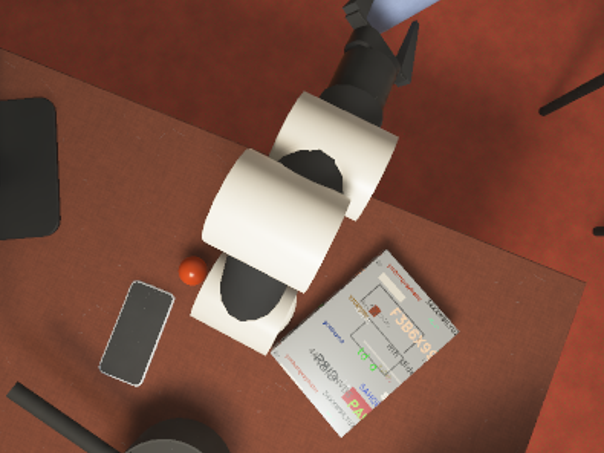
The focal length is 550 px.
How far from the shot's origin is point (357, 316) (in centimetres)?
81.2

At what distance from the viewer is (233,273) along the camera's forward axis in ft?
1.972

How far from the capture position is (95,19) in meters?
1.657

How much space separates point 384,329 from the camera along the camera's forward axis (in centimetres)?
81.1

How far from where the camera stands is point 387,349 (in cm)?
81.1

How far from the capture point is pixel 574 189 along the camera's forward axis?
164.1 cm

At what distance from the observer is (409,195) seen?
64.64 inches

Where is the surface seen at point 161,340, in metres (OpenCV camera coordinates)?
(-0.213, 0.171, 0.846)

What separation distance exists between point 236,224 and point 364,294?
36.6 centimetres

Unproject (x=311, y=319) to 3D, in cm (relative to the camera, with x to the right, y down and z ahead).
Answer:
(1.3, 13.2, 81.2)

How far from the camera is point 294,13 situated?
1655 mm

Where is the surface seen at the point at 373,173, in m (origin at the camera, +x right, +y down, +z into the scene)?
(0.070, -0.052, 0.544)

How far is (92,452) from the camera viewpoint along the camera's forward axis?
743mm
